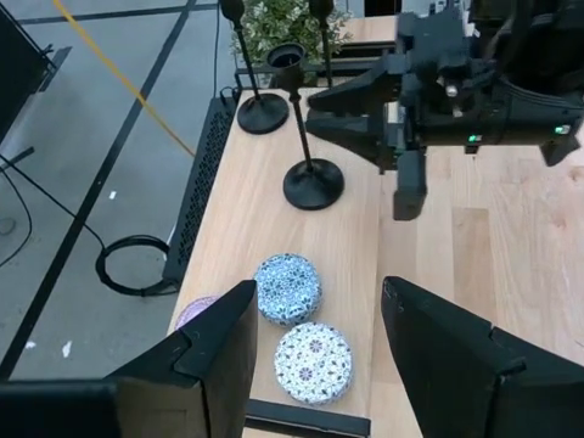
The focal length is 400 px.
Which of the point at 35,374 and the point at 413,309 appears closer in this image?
the point at 413,309

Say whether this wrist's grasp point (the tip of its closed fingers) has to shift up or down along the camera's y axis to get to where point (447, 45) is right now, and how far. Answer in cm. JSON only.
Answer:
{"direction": "up", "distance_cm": 13.3}

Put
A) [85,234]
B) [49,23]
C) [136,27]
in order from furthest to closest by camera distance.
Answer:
[49,23] > [136,27] > [85,234]

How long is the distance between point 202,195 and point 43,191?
1.38m

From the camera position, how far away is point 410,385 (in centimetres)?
8.9

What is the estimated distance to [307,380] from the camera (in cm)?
29.9

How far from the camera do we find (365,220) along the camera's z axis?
41.0cm

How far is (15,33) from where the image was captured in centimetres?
232.7

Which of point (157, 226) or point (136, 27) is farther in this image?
point (136, 27)

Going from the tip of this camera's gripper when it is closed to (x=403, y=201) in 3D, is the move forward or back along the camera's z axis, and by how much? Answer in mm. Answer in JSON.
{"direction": "forward", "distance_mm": 181}

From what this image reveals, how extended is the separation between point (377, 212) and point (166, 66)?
2388 millimetres

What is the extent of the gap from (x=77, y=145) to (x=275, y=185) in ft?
6.84

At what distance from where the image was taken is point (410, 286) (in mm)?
98

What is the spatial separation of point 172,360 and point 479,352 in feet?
0.17

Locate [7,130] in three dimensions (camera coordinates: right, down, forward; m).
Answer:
(-1.676, -0.521, 2.256)

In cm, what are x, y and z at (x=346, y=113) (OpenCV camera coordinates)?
(4.9, -9.7, 36.5)

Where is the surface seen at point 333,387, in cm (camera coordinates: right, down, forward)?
(3.1, 12.6, 29.3)

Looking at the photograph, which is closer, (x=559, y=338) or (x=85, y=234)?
(x=559, y=338)

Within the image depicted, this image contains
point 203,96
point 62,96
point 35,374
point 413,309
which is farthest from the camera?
point 62,96

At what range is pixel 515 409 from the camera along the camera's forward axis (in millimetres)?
55

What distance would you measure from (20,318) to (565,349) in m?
1.86

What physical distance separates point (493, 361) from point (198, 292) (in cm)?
36.1

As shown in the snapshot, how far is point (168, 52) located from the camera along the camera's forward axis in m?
2.50

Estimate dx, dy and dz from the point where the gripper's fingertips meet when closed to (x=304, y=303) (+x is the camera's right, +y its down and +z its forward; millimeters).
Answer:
(4, 52, 225)

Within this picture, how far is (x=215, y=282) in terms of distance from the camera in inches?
15.68

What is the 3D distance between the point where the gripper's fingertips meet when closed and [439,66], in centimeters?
20.8

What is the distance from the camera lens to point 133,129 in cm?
213.1
